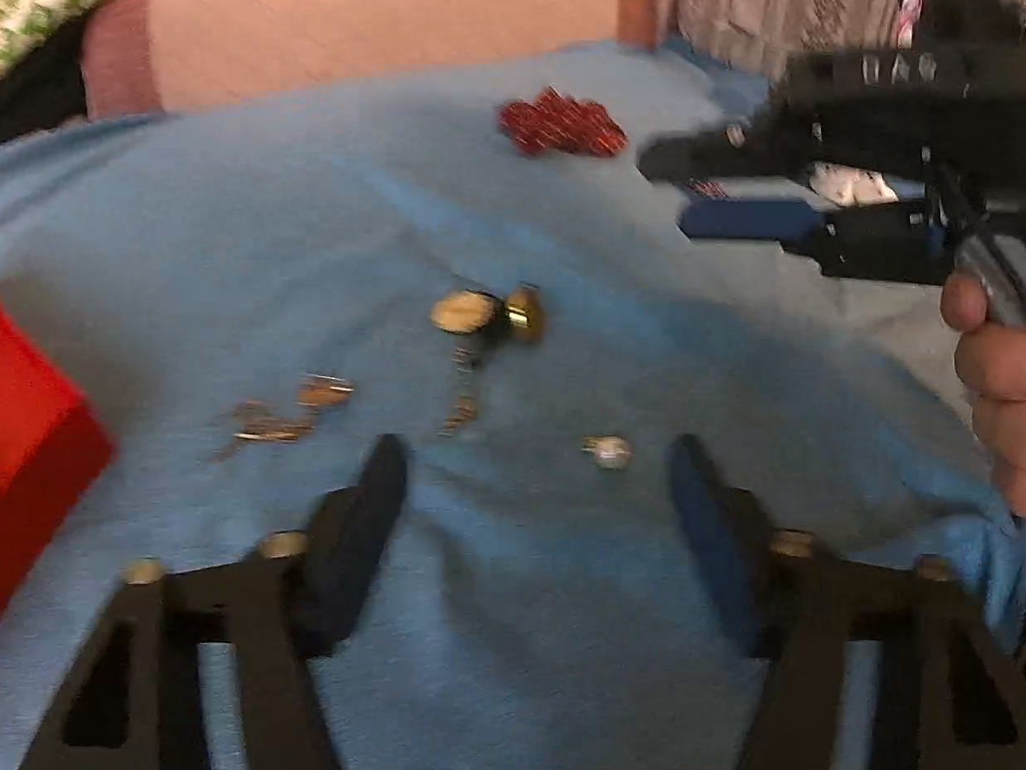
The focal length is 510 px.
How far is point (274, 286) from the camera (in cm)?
23.2
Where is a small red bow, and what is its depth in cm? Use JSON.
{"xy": [564, 124], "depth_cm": 35.5}
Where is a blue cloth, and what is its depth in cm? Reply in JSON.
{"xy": [536, 670], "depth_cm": 11.8}
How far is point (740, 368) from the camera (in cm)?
22.3
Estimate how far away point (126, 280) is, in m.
0.218
